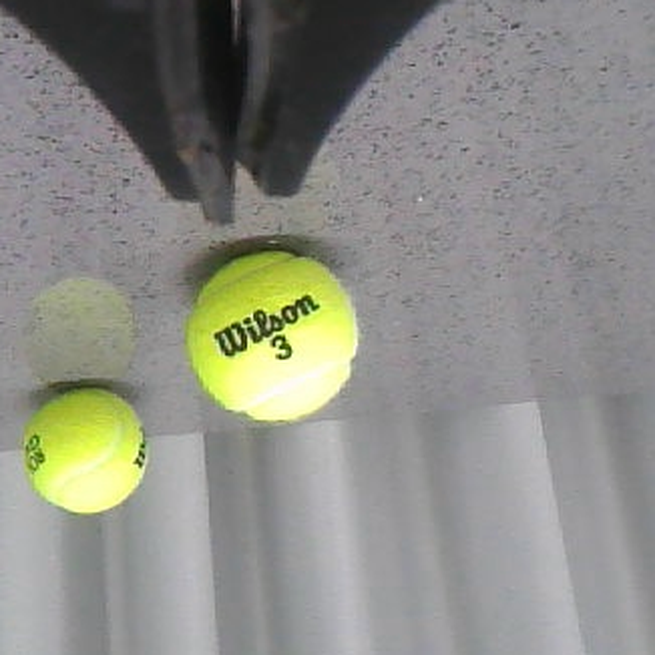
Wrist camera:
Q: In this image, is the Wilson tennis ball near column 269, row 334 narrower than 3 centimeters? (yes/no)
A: no
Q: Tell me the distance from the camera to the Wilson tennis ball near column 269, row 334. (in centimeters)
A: 36.5 centimeters
